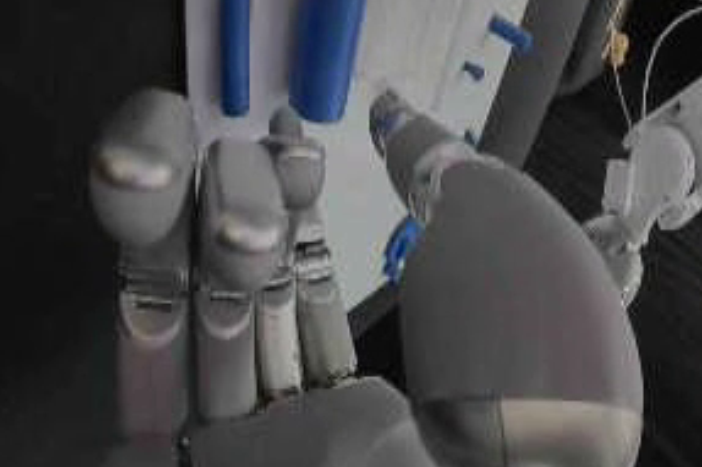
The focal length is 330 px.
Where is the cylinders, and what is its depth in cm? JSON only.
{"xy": [326, 45], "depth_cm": 15.1}
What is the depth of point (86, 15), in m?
0.10
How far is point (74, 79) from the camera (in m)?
0.11
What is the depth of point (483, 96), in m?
0.38
